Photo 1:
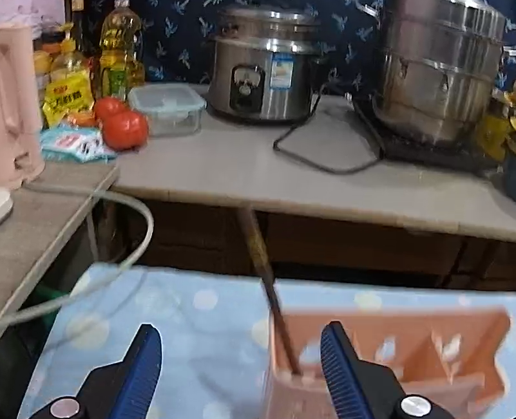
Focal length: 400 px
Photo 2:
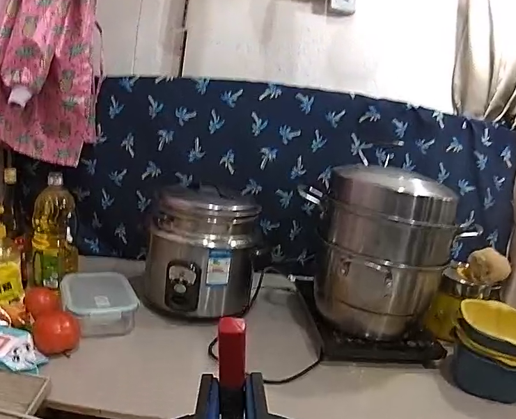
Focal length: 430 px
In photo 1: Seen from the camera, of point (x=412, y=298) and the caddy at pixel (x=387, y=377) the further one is point (x=412, y=298).
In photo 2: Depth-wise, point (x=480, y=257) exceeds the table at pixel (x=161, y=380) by 27.0 centimetres.
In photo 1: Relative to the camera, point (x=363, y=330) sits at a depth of 26.2 centimetres.
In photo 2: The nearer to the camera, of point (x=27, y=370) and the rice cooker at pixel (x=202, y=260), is point (x=27, y=370).
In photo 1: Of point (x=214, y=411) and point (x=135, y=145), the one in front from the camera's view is point (x=214, y=411).
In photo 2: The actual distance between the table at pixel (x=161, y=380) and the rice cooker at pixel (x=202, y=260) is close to 26.0 centimetres.
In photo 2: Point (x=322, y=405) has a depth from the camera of 65.6 centimetres.
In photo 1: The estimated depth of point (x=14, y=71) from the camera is 42.0 centimetres.
